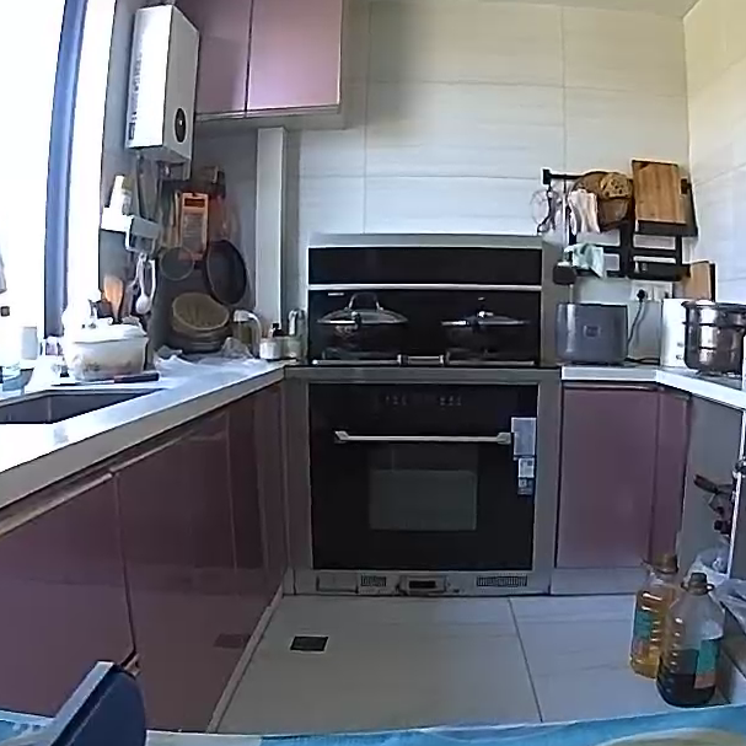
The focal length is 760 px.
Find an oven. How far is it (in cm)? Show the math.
Location: (422, 476)
Opposite edges: (290, 478), (553, 482)
Size in pixels = √((553 − 290)² + (482 − 478)²) = 263 px
Physical size ≈ 87.4 cm
Depth = focal length × physical size / size in pixels = 760 × 87.4 / 263 = 252.6 cm
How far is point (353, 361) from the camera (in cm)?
247.2
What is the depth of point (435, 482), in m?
2.510
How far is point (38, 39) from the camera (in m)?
1.831
